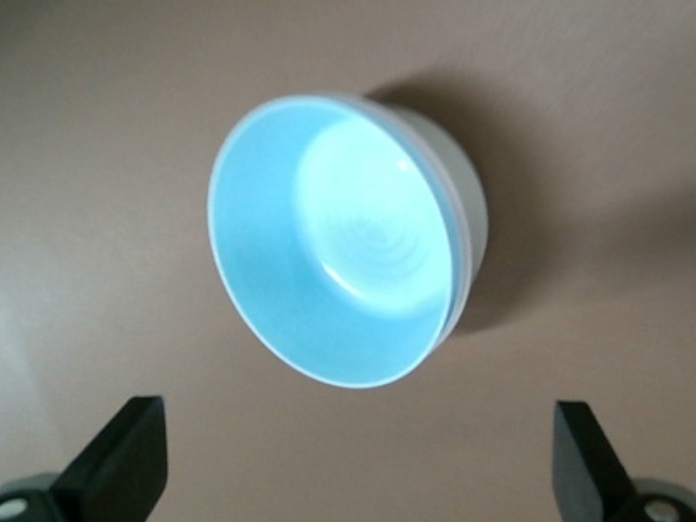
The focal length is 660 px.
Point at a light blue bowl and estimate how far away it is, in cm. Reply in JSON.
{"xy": [347, 231], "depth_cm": 30.8}
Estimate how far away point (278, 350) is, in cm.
28.9
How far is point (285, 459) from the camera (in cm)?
38.4
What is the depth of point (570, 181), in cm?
26.7
